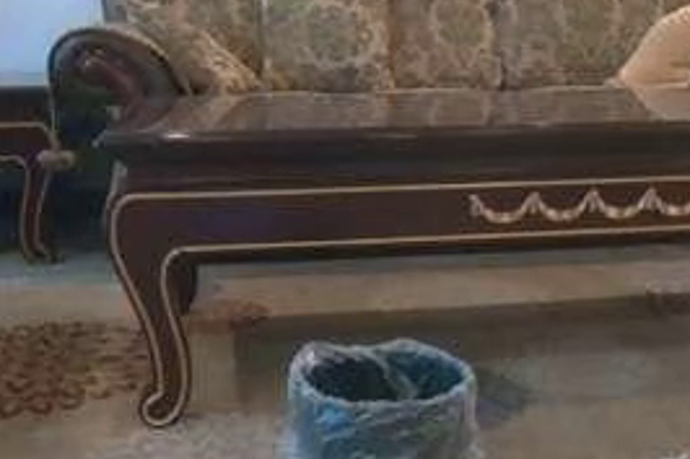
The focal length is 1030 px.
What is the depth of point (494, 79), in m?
3.38
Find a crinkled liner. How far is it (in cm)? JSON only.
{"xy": [382, 416], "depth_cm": 117.3}
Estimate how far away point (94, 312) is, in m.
2.48
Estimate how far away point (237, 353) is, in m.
2.18
